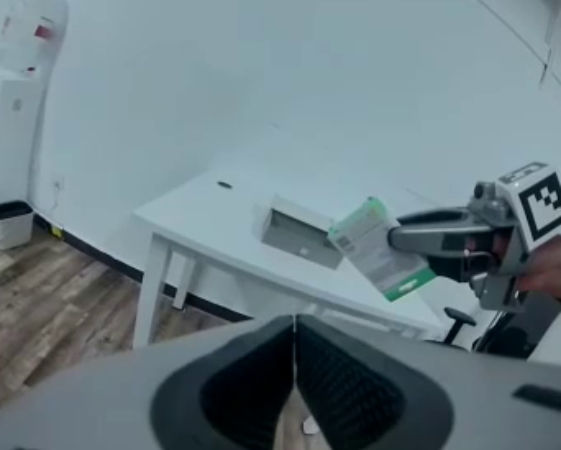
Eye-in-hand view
Query: quick q: pixel (386, 66) under 20 in from the cam? Write 1 for yes and 0 for no.
Result: 0
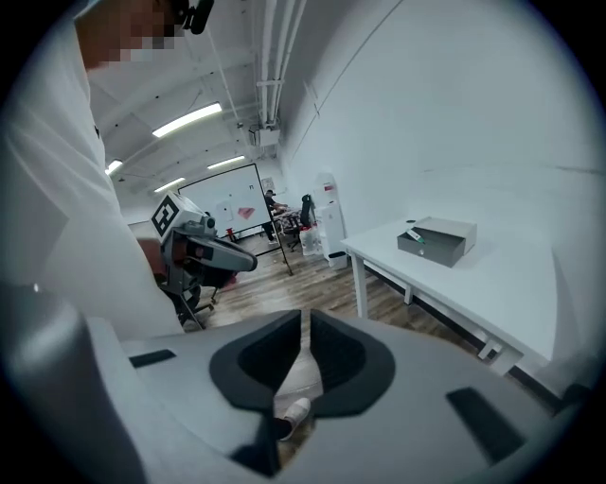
Query: quick q: pixel (183, 172) under 54 in from the cam? Write 1 for yes and 0 for no.
Result: 0
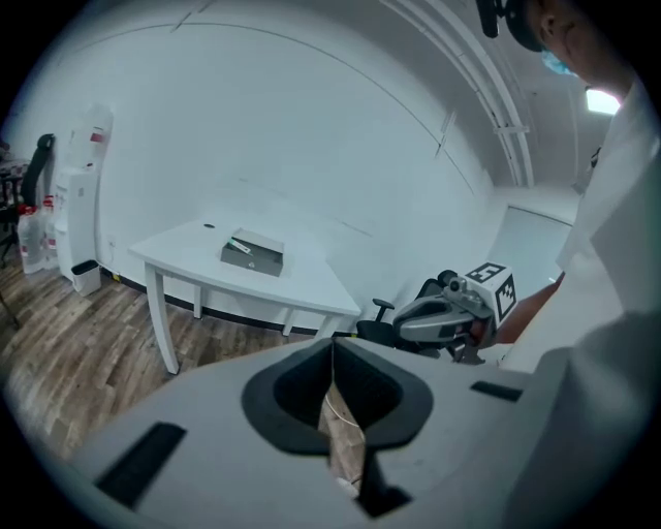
Query: quick q: pixel (433, 320) under 4 in from the cam? Write 1 for yes and 0 for no.
Result: 0
